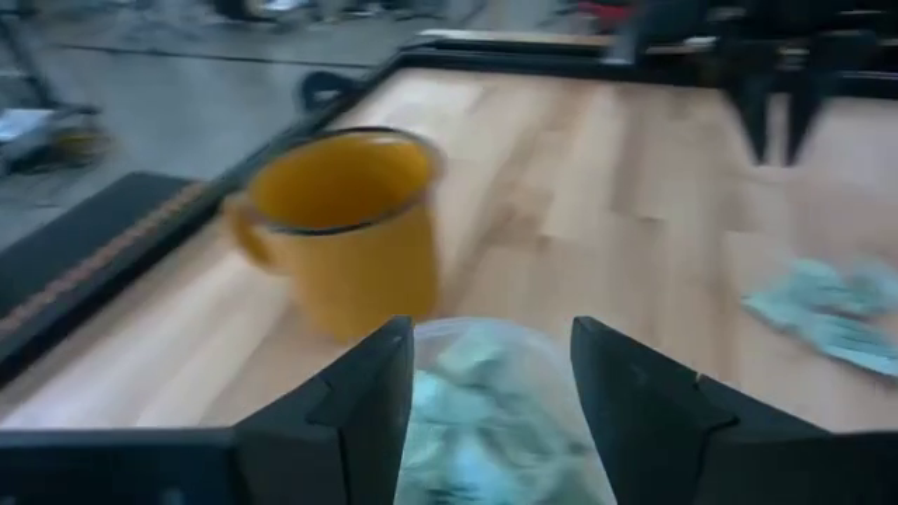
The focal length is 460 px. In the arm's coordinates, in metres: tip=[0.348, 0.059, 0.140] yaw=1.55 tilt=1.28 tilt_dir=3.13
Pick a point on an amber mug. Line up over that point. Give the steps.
Amber mug: at (351, 233)
Going straight down, the gripper lands at: (492, 444)
Gap right in the picture ≈ -0.059 m
Gap up in the picture ≈ 0.104 m
Picture right, in the arm's axes = (cos(yaw), sin(yaw)) = (cos(1.55), sin(1.55)) = (0.021, 1.000)
Picture up, in the arm's axes = (-sin(yaw), cos(yaw)) = (-1.000, 0.021)
Move = gap right × picture right + gap up × picture up = -0.059 × (0.021, 1.000) + 0.104 × (-1.000, 0.021) = (-0.105, -0.057) m
Target = tip + move = (0.348, 0.059) + (-0.105, -0.057) = (0.243, 0.002) m
Distance to move = √((-0.105)² + (-0.057)²) = 0.119 m
Already lined up (within 0.02 m)? 0.119 ≥ 0.02, so no
